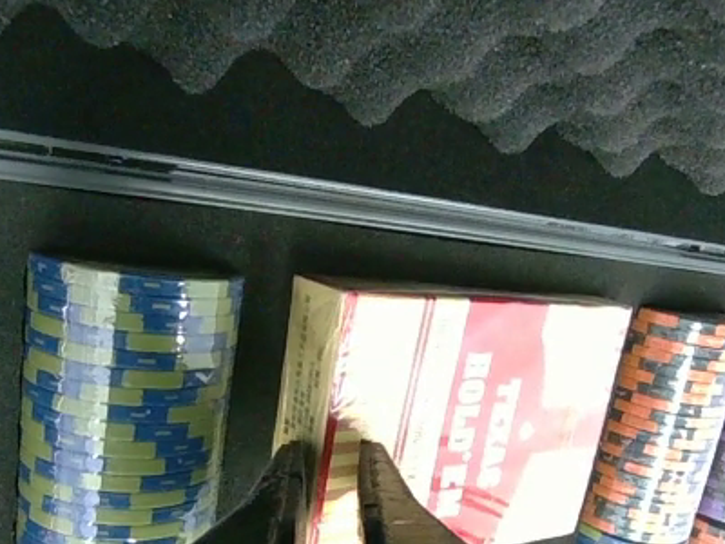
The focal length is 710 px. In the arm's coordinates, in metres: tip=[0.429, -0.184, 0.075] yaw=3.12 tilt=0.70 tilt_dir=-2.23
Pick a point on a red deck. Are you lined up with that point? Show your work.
Red deck: pixel (479, 417)
Spot straight below the gripper: (332, 465)
Error right in the picture ≈ 0.038 m
Error up in the picture ≈ 0.003 m
Picture right, in the arm's axes = (cos(yaw), sin(yaw)) = (cos(3.12), sin(3.12)) = (-1.000, 0.022)
Picture up, in the arm's axes = (-sin(yaw), cos(yaw)) = (-0.022, -1.000)
Move = error right * picture right + error up * picture up = 0.038 * (-1.000, 0.022) + 0.003 * (-0.022, -1.000) = (-0.038, -0.002) m
Target = tip + move = (0.429, -0.184) + (-0.038, -0.002) = (0.391, -0.186) m
Length of the move = sqrt((-0.038)^2 + (-0.002)^2) = 0.038 m
Lined up (within 0.02 m)? 0.038 >= 0.02, so no
